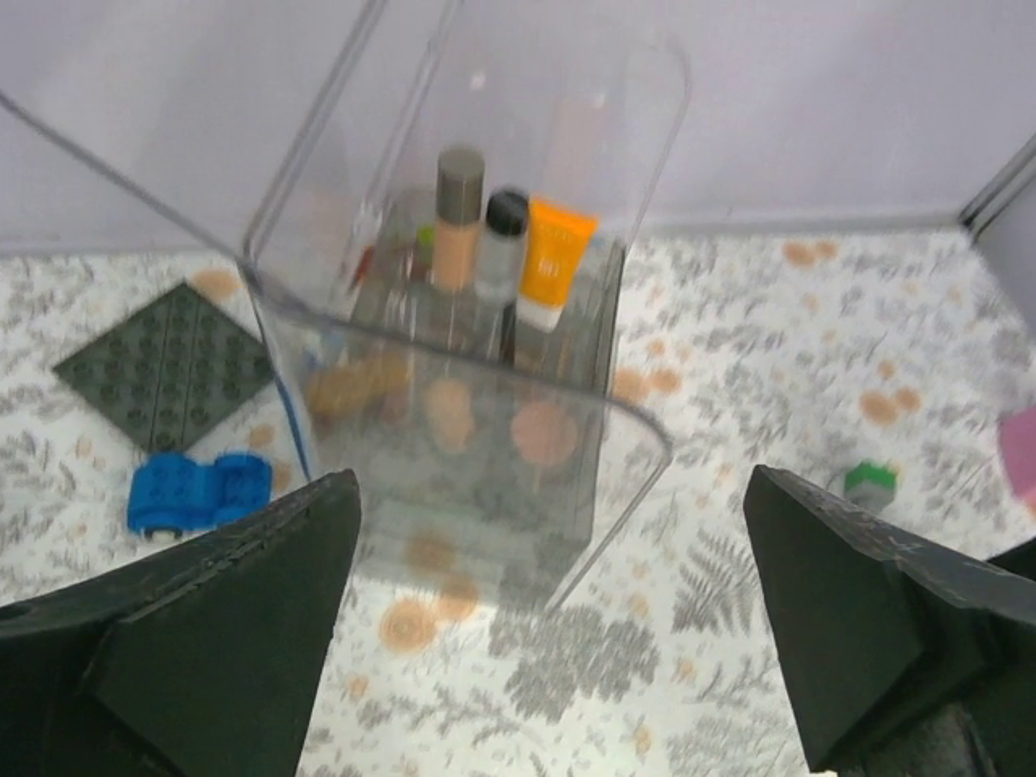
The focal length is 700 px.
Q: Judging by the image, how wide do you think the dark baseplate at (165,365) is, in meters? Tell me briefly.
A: The dark baseplate at (165,365) measures 0.126m across.
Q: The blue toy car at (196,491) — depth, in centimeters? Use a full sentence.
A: From the viewpoint of this photo, the blue toy car at (196,491) is 49.6cm away.
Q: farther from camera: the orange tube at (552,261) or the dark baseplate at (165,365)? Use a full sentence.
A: Looking at the orange tube at (552,261) and the dark baseplate at (165,365), the one further back is the dark baseplate.
